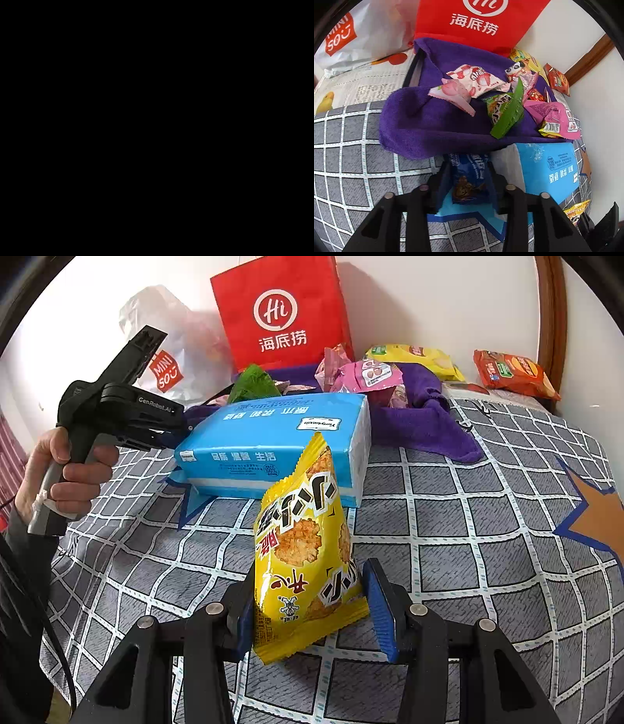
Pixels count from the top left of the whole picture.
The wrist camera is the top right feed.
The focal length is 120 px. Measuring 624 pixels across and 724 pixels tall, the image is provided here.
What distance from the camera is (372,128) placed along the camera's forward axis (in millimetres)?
109

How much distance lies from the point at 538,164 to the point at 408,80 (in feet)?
0.577

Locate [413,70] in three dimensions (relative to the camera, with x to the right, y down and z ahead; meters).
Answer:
(-0.078, -0.094, 0.142)

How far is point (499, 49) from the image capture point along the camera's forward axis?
213mm

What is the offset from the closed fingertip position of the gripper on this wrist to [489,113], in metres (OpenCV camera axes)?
(0.029, -0.061, 0.016)

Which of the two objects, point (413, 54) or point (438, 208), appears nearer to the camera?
point (438, 208)

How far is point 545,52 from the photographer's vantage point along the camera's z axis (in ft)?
1.033

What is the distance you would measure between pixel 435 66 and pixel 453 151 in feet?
0.440

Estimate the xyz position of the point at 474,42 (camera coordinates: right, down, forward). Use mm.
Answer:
(17, -193, 196)

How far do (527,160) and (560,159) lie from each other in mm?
68

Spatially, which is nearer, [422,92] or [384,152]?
[384,152]

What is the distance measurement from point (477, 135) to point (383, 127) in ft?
0.307

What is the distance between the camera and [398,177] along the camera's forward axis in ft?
0.348

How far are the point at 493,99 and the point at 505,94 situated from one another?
2.0 centimetres

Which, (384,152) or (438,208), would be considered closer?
(438,208)

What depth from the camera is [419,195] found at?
0.068 metres

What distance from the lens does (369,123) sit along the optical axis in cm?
10.8

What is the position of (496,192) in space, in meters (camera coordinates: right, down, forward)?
(0.021, 0.041, 0.075)

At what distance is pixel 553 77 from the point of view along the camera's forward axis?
346mm

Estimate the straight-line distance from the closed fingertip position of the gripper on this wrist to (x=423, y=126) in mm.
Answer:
66

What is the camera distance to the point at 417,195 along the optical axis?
68 mm

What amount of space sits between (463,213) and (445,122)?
0.362 feet

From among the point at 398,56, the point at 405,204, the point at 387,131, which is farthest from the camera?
the point at 398,56

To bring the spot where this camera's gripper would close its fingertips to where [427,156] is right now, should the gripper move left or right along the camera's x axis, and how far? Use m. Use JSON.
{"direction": "left", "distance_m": 0.039}

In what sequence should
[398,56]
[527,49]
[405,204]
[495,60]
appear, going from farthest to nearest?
[527,49] > [495,60] > [398,56] > [405,204]

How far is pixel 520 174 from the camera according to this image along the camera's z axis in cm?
9.4

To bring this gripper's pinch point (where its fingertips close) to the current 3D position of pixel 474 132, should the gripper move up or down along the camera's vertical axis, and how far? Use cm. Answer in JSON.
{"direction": "up", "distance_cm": 3.8}
